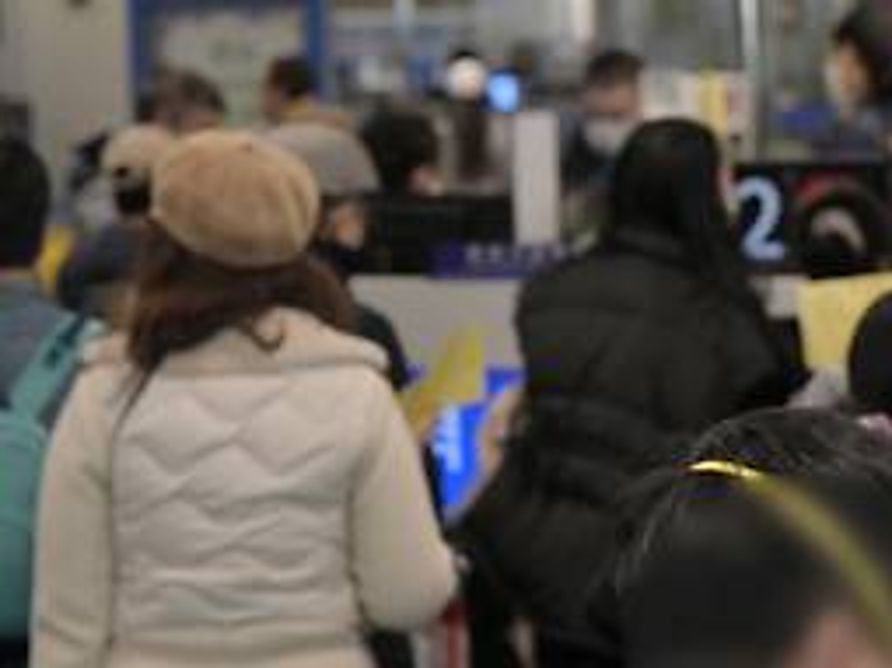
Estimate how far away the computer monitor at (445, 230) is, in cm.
2109.4
